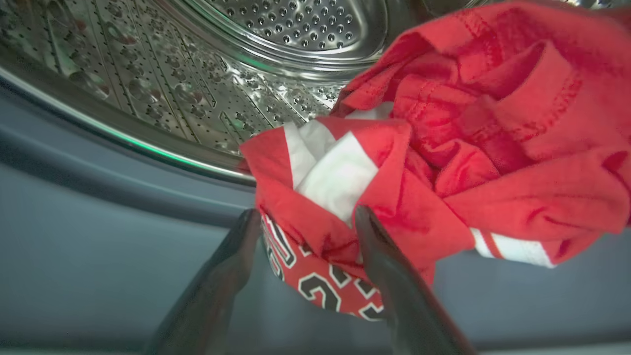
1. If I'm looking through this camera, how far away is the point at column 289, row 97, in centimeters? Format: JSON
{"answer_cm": 33.6}
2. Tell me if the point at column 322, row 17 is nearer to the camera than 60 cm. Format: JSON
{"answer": true}
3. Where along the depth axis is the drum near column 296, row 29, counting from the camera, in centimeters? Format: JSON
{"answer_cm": 33.0}
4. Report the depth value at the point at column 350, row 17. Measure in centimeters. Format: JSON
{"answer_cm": 31.3}
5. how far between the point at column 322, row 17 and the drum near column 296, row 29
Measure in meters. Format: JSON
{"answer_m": 0.040}
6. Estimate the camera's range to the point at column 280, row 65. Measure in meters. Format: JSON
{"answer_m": 0.352}
